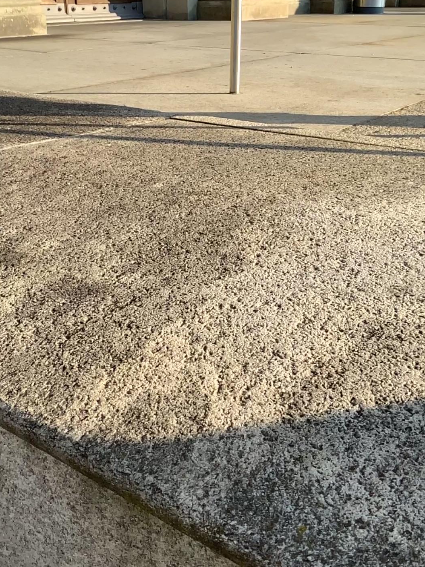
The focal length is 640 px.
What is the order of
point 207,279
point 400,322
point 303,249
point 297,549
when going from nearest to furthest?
point 297,549, point 400,322, point 207,279, point 303,249

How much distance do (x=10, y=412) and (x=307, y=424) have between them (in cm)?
30

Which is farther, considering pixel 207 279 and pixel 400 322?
pixel 207 279

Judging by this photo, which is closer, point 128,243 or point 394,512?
point 394,512

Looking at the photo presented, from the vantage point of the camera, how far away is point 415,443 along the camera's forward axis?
585 mm

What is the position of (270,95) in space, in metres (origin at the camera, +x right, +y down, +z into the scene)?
(0.24, -0.77, 2.64)

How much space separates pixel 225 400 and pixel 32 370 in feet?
0.73

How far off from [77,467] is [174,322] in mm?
242

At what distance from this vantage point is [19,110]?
2162mm

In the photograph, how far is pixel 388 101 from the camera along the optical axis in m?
2.54

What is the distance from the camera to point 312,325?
0.78 metres

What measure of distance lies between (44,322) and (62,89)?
2.19m

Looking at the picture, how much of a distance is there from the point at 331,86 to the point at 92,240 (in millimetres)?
2186

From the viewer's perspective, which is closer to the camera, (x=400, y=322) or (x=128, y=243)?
(x=400, y=322)

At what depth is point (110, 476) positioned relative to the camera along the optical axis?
58cm

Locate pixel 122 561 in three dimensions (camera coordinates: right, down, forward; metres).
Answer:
(-0.12, 0.37, 0.84)

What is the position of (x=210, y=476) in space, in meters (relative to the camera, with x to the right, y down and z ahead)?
(0.00, 0.17, 0.56)

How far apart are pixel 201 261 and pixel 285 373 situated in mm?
314

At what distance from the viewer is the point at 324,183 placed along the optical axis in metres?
1.33

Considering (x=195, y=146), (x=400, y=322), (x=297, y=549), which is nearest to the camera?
(x=297, y=549)

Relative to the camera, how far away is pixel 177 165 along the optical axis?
1466 mm

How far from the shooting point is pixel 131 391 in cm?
67

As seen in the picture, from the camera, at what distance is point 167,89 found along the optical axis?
110 inches
